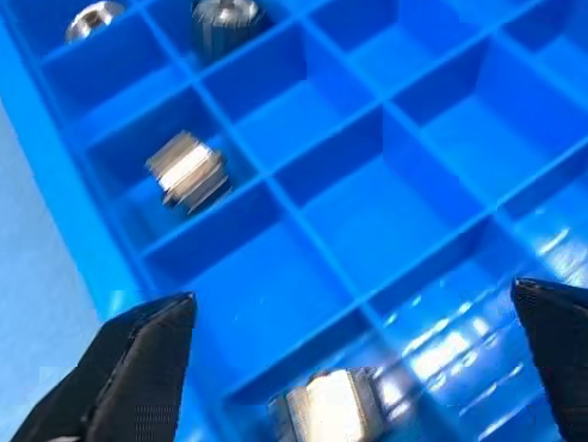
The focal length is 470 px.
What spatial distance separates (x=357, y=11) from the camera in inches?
7.95

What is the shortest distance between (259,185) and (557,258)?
0.108 metres

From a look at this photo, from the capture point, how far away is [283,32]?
7.43 inches

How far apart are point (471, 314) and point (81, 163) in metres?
0.140

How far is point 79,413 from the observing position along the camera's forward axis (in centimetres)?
6.1

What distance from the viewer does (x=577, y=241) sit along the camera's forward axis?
16.4 cm

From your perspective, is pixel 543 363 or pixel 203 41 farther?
pixel 203 41

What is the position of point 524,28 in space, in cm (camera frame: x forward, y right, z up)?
(18.1, 9.0, 7.5)

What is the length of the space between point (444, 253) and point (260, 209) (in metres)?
0.066

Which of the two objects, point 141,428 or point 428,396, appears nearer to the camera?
point 141,428

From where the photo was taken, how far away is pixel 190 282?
0.178m

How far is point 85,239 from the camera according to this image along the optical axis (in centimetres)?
12.9

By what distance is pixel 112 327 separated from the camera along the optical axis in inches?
3.13

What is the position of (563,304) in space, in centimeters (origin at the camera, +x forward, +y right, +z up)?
(8.2, 4.9, -1.5)

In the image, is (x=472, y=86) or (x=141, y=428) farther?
(x=472, y=86)

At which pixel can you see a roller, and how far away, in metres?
(328, 416), 0.127 metres

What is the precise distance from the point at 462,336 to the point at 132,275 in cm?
10.7

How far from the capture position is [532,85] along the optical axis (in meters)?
0.168
